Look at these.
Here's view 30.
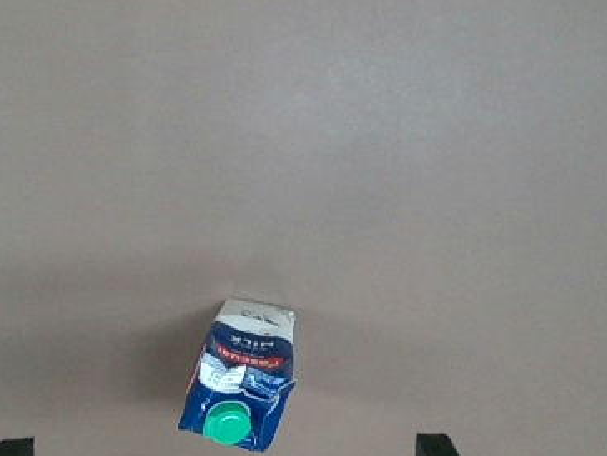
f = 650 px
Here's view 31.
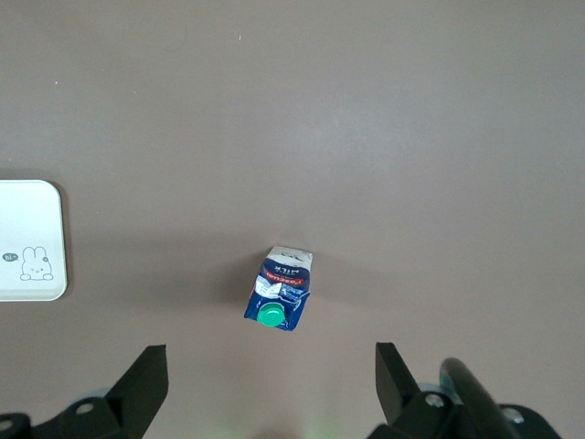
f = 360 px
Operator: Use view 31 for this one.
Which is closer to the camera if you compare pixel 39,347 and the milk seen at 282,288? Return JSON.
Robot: {"answer": "milk seen at 282,288"}
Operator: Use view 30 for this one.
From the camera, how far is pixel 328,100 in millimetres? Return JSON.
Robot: {"answer_mm": 646}
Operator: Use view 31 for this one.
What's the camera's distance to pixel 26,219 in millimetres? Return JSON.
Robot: {"answer_mm": 635}
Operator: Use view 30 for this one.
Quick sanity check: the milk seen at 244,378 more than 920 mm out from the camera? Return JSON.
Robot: {"answer": false}
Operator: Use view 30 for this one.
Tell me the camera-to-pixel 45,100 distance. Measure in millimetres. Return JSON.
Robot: {"answer_mm": 629}
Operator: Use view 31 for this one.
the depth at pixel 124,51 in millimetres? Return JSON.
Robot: {"answer_mm": 604}
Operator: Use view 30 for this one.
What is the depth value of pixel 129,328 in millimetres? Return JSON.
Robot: {"answer_mm": 657}
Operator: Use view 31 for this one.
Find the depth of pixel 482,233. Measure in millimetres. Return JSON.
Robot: {"answer_mm": 645}
